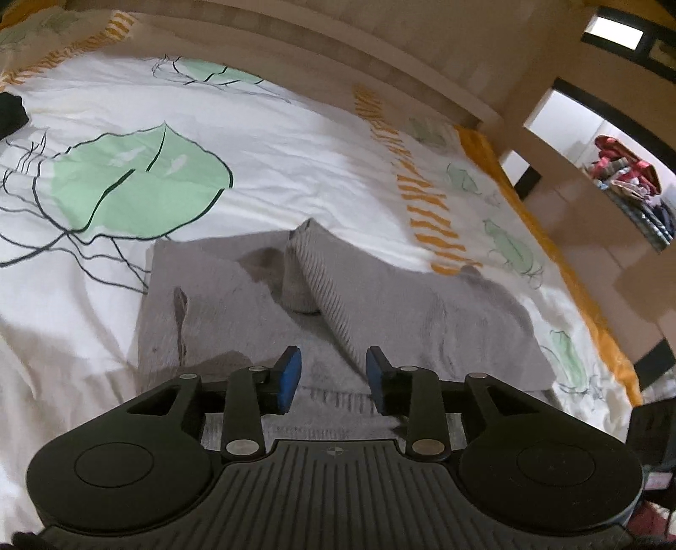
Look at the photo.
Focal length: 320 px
> For this image, determine the depth of the spot at pixel (479, 394). (in centimetres) Tell me briefly.
The depth at the spot at pixel (479, 394) is 8.1 cm.
> How far off is the spot at pixel (315, 187) from whoever took this picture? (in centimetres) Answer in a sentence.
From the viewpoint of this photo, the spot at pixel (315, 187) is 40.4 cm away.
> The spot at pixel (578, 318) vs the spot at pixel (292, 71): is the first one farther from the camera?
nope
> From where this photo was taken, how far away is the spot at pixel (505, 112)? (in centimetres) Answer in a sentence.
The spot at pixel (505, 112) lies at roughly 101.5 cm from the camera.
> distance from camera to the spot at pixel (145, 291)? (in centimetres) Answer in a sentence.
Looking through the camera, the spot at pixel (145, 291) is about 19.9 cm away.
> Camera distance of the spot at pixel (136, 347)? (in centimetres) Answer in a sentence.
The z-distance from the camera to the spot at pixel (136, 347) is 16.9 cm.
